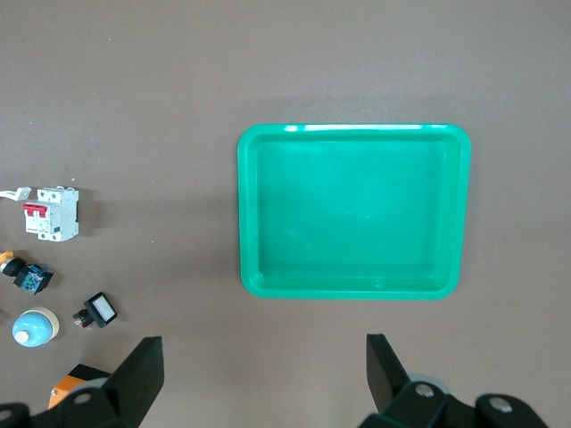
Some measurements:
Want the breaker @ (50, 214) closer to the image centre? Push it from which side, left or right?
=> Left.
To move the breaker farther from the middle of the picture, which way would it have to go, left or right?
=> Left.
